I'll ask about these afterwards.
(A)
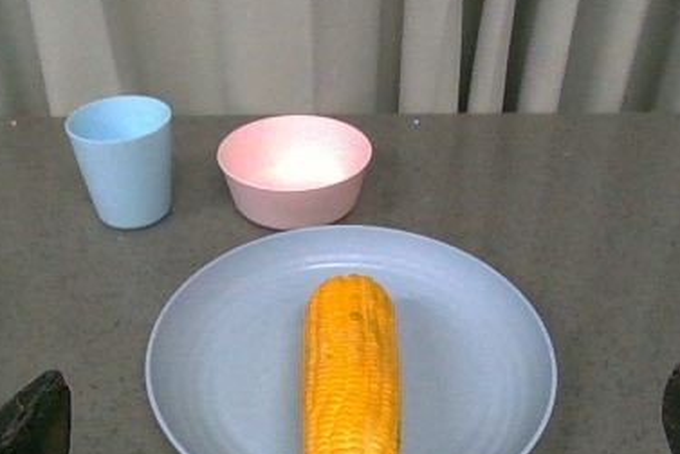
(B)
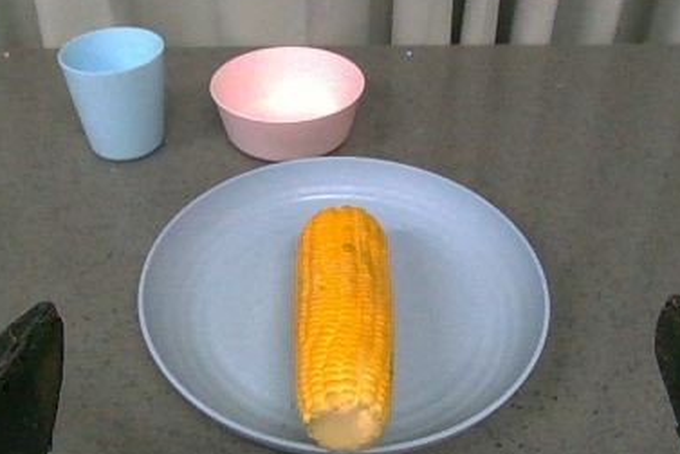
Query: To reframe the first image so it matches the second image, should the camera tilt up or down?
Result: down
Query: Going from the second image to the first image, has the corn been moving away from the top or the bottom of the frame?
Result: the top
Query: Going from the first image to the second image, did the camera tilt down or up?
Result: down
